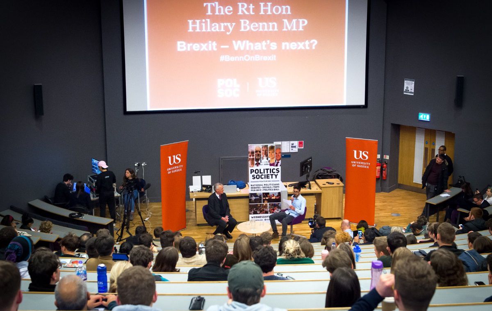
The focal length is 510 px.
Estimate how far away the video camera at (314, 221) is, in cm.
886.7
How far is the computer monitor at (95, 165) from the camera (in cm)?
1089.1
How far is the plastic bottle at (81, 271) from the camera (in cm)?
446.1
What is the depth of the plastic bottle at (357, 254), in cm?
641.8
